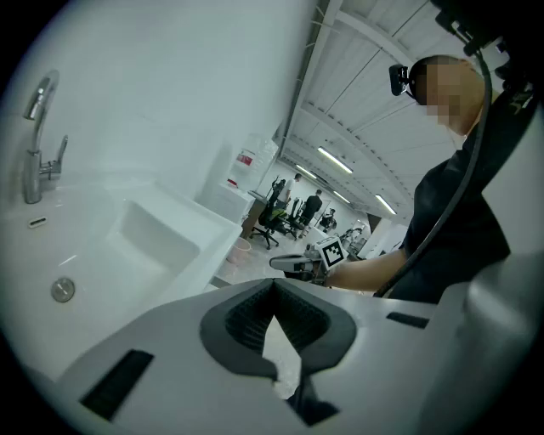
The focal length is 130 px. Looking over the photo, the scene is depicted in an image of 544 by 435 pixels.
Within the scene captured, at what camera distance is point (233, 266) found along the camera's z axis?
1518mm

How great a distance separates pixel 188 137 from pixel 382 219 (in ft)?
21.60

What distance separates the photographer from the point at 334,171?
4.35m

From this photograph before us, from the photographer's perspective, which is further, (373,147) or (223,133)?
(373,147)

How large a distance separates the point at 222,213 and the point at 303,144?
13.890 ft

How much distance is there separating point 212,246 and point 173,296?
202mm

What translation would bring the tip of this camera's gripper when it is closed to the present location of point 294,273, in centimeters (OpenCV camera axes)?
(4.8, 9.7, 21.2)

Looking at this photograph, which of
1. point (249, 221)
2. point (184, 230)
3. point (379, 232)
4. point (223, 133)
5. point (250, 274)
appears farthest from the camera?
point (379, 232)

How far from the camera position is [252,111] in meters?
1.08

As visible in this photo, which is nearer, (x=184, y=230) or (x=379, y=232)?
(x=184, y=230)

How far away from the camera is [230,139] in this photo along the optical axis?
1061mm

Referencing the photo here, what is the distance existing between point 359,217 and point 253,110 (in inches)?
222.97

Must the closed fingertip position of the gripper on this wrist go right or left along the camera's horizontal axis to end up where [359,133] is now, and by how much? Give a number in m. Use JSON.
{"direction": "right", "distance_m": 1.813}

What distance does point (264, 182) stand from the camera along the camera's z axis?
4.91 m

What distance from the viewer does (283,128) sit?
11.085 feet

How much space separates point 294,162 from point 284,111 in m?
2.53

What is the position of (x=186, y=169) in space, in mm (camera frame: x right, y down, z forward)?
(-563, -312, 721)

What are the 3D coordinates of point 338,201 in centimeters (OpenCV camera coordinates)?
(269.3, -64.1, 495.5)

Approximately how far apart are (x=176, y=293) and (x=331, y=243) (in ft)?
1.15

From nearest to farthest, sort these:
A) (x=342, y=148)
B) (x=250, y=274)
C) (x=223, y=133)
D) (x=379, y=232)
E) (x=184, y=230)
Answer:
(x=184, y=230)
(x=223, y=133)
(x=250, y=274)
(x=342, y=148)
(x=379, y=232)

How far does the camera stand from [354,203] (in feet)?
15.57

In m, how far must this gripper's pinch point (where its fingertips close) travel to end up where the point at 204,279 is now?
0.21

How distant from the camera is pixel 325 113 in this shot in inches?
85.31

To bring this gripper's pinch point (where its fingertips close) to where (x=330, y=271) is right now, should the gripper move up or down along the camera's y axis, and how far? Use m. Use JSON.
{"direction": "down", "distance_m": 0.094}

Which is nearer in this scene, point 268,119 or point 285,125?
point 268,119

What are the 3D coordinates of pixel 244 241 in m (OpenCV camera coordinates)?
(-0.382, 0.324, 1.673)

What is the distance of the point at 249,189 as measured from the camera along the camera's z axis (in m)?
1.05
